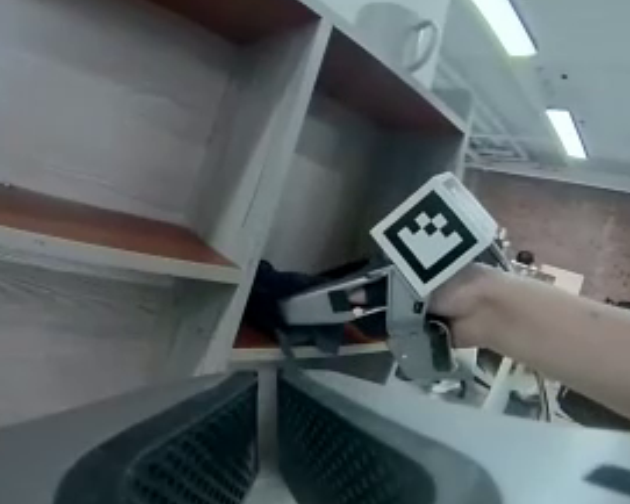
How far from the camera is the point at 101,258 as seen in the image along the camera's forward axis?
0.187m

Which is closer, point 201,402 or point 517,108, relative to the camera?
point 201,402

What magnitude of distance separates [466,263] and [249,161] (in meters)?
0.186

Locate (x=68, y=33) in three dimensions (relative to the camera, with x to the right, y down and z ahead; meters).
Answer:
(-0.208, -0.182, 0.217)

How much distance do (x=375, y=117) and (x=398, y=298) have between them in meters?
0.276

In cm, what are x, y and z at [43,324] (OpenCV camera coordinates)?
(-25.8, 7.9, 28.2)

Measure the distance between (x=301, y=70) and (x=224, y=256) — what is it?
0.160 meters

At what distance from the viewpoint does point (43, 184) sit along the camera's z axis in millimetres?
246

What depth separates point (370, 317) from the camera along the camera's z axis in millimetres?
316

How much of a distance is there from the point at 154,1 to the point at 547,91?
388.1cm

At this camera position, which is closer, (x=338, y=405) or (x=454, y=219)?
(x=338, y=405)

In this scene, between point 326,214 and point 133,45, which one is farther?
point 326,214

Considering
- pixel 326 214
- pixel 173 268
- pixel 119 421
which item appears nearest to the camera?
pixel 119 421

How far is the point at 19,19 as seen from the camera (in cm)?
18.8

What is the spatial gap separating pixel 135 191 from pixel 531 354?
37.6 cm

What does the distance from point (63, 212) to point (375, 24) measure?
1.197 ft

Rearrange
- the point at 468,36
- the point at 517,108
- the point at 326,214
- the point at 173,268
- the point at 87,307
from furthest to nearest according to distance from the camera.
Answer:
the point at 517,108
the point at 468,36
the point at 326,214
the point at 87,307
the point at 173,268

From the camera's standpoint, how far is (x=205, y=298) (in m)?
0.290

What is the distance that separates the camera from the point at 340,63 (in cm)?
31.0

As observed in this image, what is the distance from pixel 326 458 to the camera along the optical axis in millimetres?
93

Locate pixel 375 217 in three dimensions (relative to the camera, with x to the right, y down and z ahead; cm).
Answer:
(8.6, -4.8, 49.8)

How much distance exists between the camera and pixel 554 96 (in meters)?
2.981

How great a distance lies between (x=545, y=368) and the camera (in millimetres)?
272
